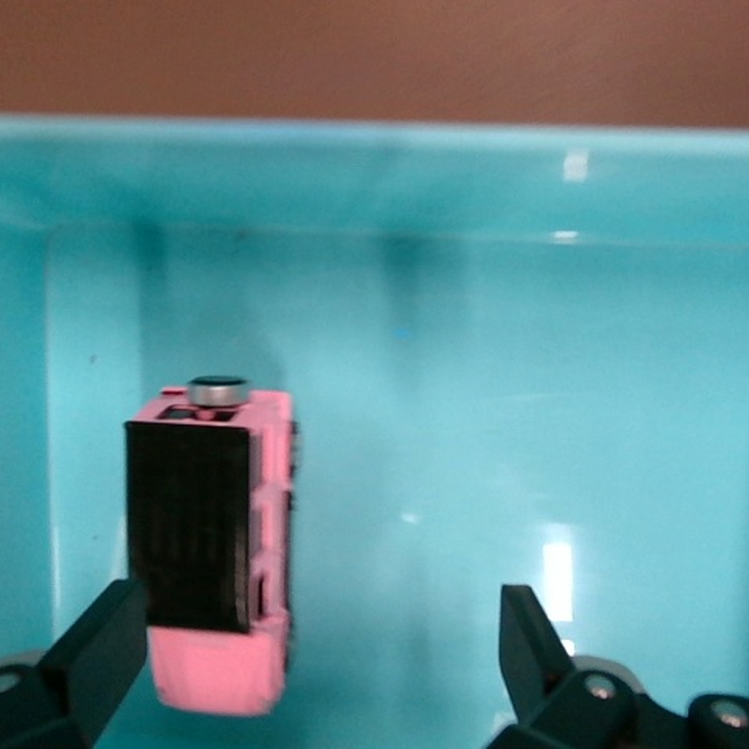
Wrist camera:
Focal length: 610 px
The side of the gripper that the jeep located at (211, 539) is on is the left.
